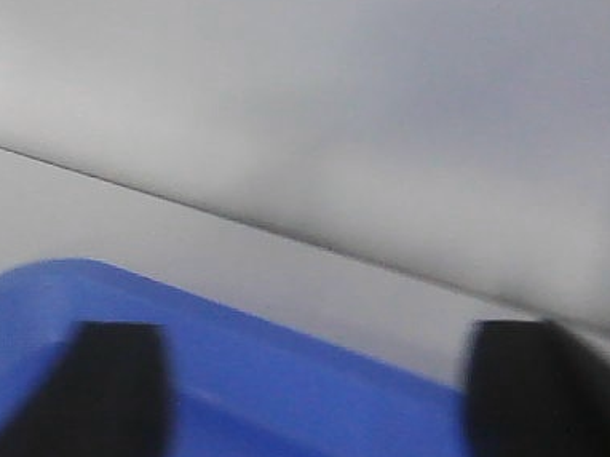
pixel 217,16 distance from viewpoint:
413 mm
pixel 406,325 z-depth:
385 mm
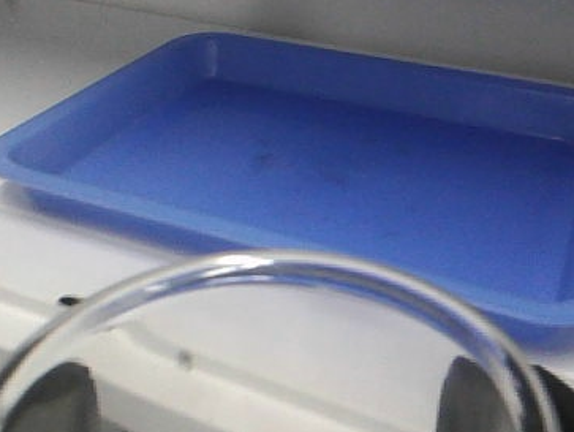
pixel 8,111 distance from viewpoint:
546 mm
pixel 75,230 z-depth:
413 mm
